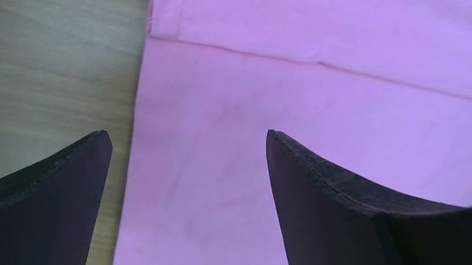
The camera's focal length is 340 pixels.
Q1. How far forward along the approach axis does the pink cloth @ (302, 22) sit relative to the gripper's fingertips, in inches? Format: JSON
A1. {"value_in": 4.3}

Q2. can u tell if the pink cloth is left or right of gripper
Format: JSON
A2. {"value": "right"}

